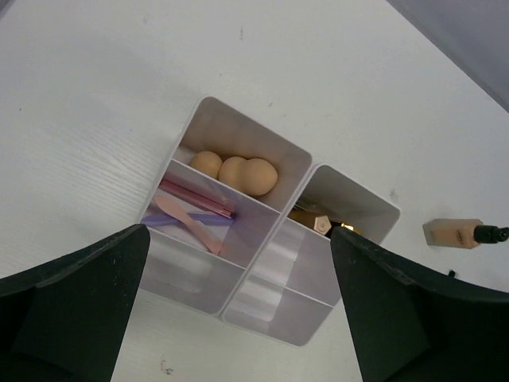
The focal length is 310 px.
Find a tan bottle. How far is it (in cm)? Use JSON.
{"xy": [444, 232], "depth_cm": 42.0}
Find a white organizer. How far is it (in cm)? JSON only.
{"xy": [269, 284], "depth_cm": 35.4}
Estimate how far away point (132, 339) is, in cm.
30.2
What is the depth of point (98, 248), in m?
0.108
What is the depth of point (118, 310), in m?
0.117
